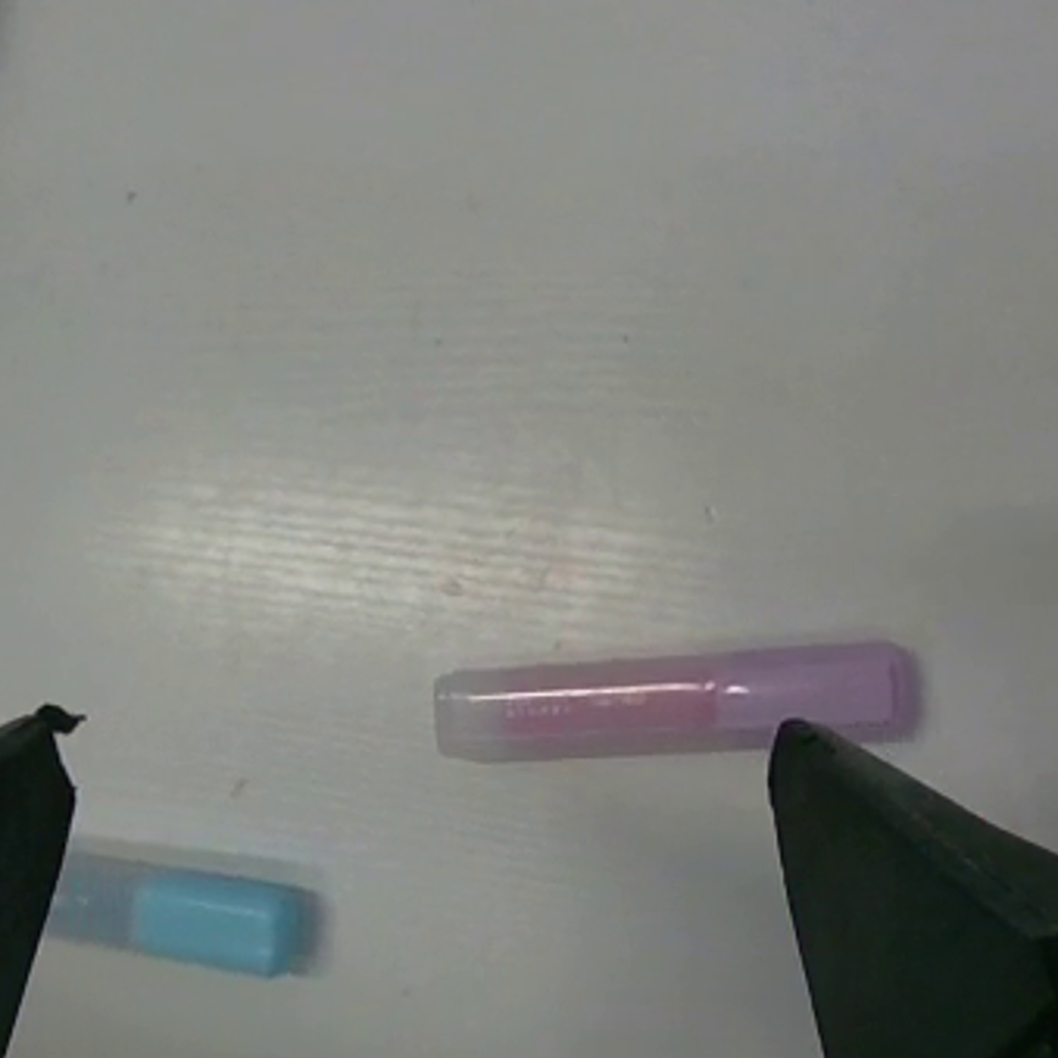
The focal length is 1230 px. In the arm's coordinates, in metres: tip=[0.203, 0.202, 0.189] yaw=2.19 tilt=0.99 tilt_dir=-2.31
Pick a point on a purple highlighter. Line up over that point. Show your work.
Purple highlighter: at (678, 703)
Where the gripper would land: (652, 729)
Offset right in the image ~ 0.007 m
Offset up in the image ~ 0.006 m
Image right, in the arm's axes = (cos(yaw), sin(yaw)) = (cos(2.19), sin(2.19)) = (-0.580, 0.814)
Image up, in the arm's axes = (-sin(yaw), cos(yaw)) = (-0.814, -0.580)
Move = offset right * image right + offset up * image up = 0.007 * (-0.580, 0.814) + 0.006 * (-0.814, -0.580) = (-0.009, 0.002) m
New position = tip + move = (0.203, 0.202) + (-0.009, 0.002) = (0.194, 0.204) m
Distance to move = sqrt((-0.009)**2 + 0.002**2) = 0.009 m
Lined up before the move (within 0.02 m)? 0.009 < 0.02, so yes
